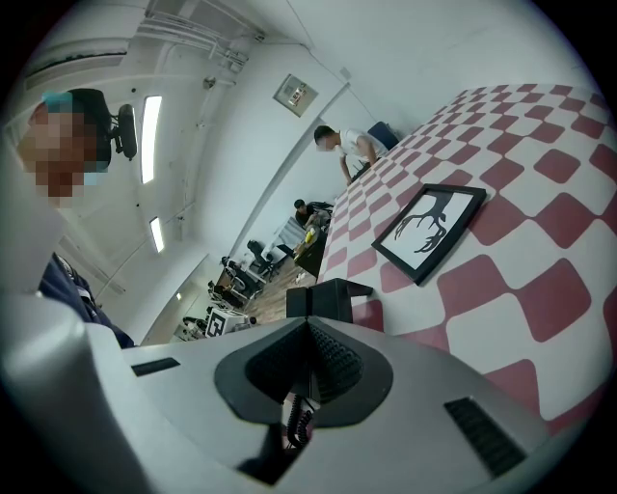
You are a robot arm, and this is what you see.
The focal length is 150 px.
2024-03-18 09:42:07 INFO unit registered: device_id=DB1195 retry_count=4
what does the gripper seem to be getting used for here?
it looks like it's about to handle the framed picture on the table, though the exact task isn't clear.
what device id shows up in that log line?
the device id is DB1195.
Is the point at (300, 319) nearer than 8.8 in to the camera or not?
yes
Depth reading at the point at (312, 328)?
4 in
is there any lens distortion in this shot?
yes, strong fisheye distortion with dark corners
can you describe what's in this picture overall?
it's a wide fisheye view from a gripper in a white-walled indoor room, with a red and white checkered surface on the right and a black-framed picture lying on it. a person with a blurred face is close on the left, and more people, chairs and desks are visible further back. long ceiling lights run along the upper left.
